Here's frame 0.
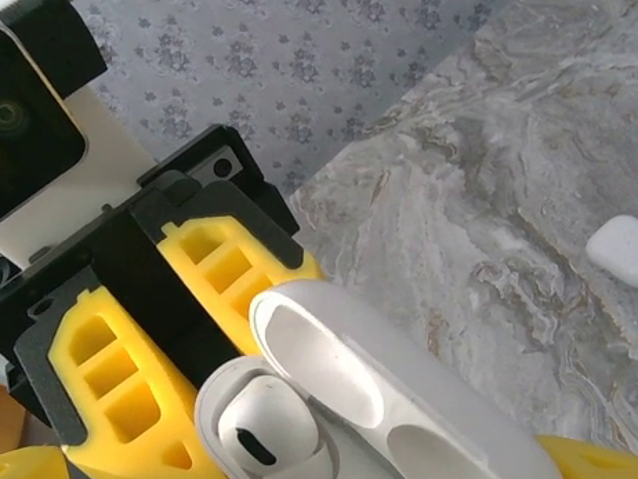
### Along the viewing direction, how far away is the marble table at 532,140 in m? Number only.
0.549

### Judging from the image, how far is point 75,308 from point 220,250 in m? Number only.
0.038

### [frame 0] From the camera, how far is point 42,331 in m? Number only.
0.124

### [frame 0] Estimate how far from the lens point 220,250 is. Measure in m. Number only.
0.127

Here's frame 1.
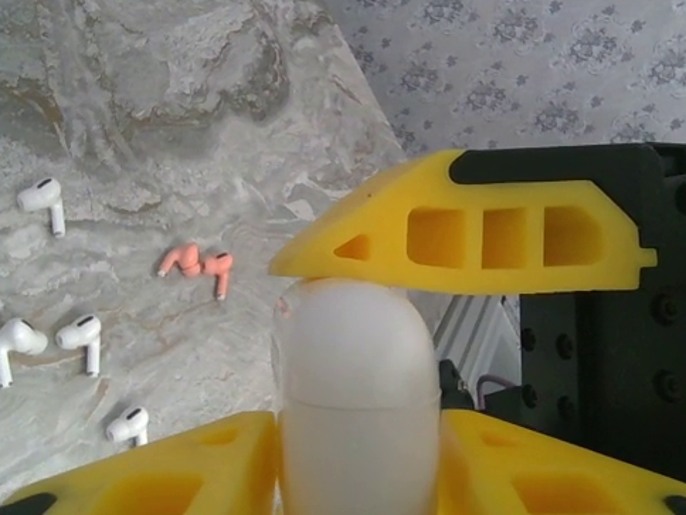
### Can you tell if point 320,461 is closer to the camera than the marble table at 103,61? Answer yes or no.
Yes

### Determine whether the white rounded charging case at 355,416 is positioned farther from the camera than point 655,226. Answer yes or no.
No

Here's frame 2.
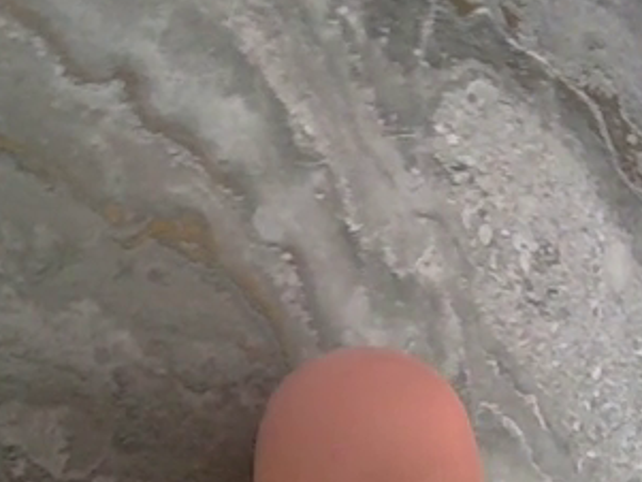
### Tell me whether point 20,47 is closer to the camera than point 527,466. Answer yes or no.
Yes

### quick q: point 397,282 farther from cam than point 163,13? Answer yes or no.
Yes

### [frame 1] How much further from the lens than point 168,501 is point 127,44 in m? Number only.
0.314

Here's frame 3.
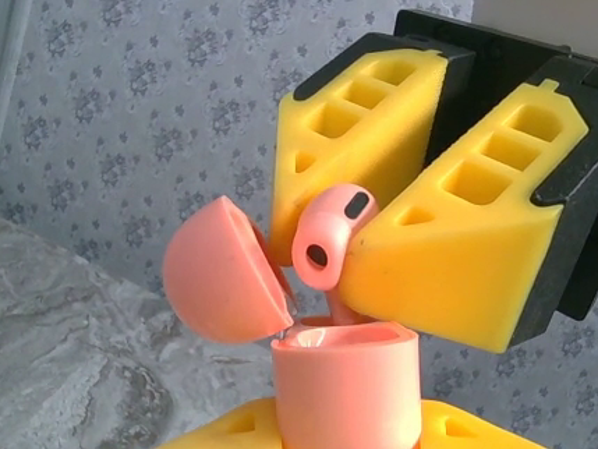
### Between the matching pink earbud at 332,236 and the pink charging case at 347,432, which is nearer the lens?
pink charging case

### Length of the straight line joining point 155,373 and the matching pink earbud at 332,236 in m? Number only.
0.516

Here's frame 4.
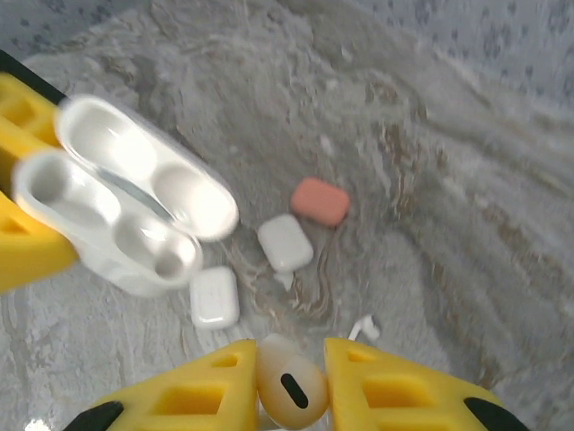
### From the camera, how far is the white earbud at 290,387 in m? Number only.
0.084

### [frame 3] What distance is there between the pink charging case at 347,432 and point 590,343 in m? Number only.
0.704

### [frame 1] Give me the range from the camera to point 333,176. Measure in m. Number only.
0.540

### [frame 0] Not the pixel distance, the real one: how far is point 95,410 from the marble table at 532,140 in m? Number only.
0.527

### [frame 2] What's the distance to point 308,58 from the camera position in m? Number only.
0.138

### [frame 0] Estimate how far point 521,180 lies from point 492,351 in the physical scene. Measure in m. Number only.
0.178

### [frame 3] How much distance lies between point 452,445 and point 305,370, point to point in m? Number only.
0.023

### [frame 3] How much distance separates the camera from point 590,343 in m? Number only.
0.660

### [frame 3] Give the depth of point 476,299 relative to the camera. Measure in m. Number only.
0.099

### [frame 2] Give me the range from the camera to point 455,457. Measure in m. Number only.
0.073

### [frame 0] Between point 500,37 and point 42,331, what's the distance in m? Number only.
0.675

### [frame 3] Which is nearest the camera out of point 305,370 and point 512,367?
point 305,370

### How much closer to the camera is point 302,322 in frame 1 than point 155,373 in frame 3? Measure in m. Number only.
0.488

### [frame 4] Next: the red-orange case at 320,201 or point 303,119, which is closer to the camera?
red-orange case at 320,201

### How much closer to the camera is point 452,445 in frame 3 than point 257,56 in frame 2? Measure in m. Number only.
0.058

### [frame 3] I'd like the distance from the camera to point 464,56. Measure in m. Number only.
0.138

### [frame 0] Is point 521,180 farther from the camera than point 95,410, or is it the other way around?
point 521,180

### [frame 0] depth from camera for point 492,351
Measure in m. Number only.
0.440

